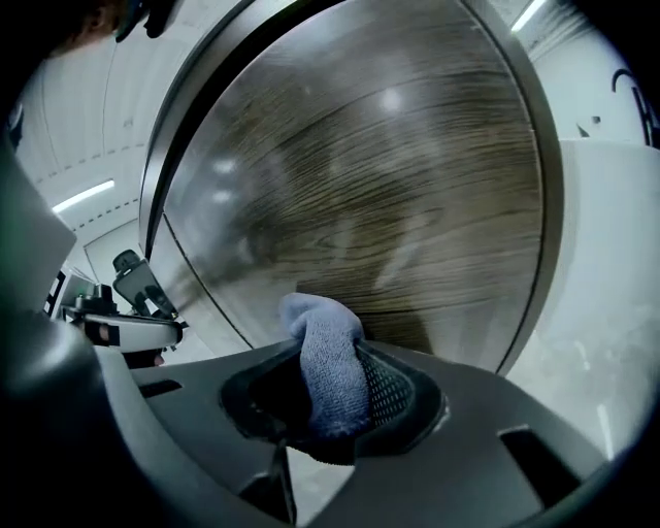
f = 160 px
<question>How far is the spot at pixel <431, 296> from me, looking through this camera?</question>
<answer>roughly 9.3 centimeters</answer>
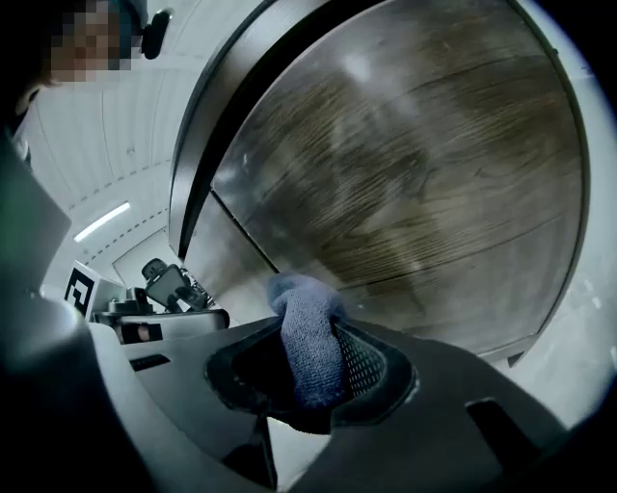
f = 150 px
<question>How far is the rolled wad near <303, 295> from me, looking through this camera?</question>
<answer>roughly 9.8 centimeters</answer>
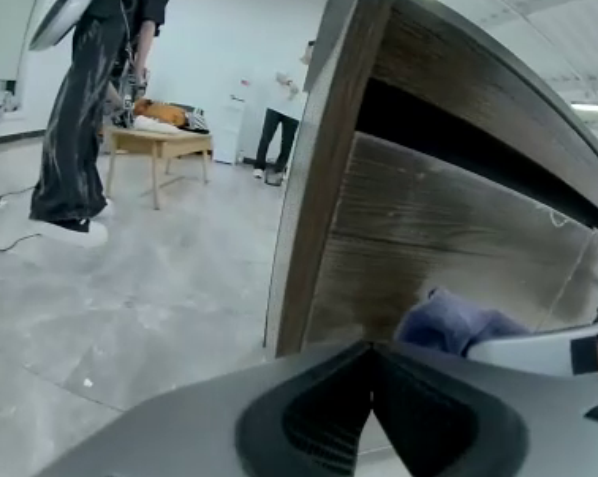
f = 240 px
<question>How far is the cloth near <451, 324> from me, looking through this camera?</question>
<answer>roughly 11.6 centimeters</answer>
